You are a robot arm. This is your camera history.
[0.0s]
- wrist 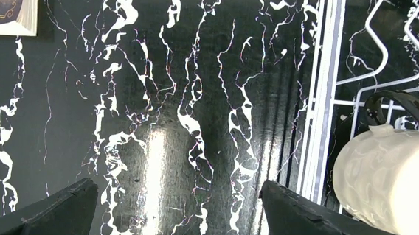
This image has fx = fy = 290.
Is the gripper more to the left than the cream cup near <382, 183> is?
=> Yes
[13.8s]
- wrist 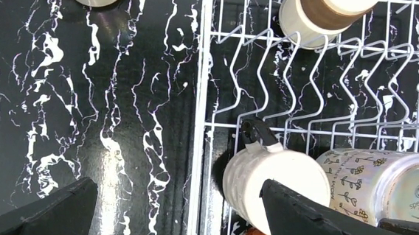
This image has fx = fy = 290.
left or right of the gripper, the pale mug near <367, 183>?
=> right
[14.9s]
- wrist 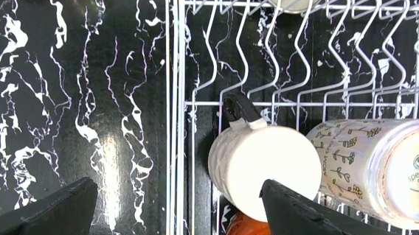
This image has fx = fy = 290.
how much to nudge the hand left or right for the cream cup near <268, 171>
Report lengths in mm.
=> 71 to the right
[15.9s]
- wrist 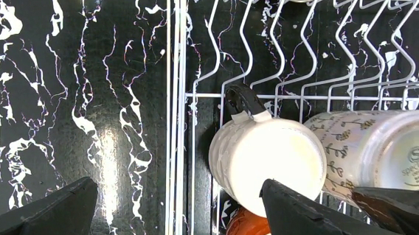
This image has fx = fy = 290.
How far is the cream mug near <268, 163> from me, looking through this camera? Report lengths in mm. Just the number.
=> 227
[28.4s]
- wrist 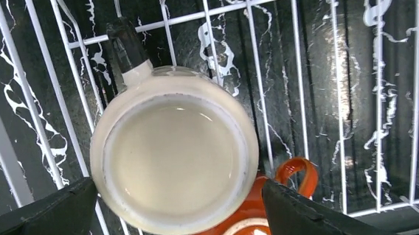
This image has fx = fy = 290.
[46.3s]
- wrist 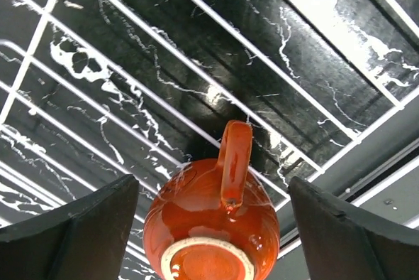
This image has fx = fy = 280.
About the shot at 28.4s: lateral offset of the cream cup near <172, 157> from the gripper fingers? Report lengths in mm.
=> 4 to the left
